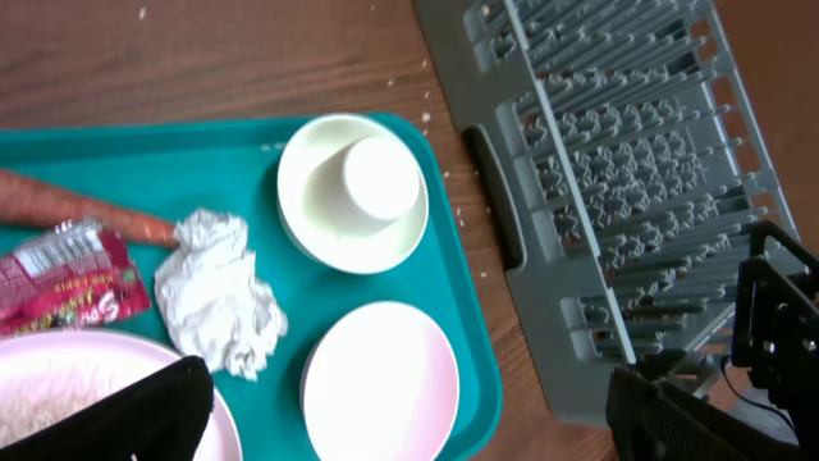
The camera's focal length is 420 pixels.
**Question:** length the white napkin ball please
[millimetres] Leave out the unit.
**Answer:** 108

**Question:** how far away is the orange carrot stick from the camera in this shot
[millimetres] Leave out the unit.
**Answer:** 234

**Question:** Estimate the real-world distance between the small white cup at (378, 173) and the red snack wrapper at (64, 277). [millimetres] Leave out the unit.
**Answer:** 187

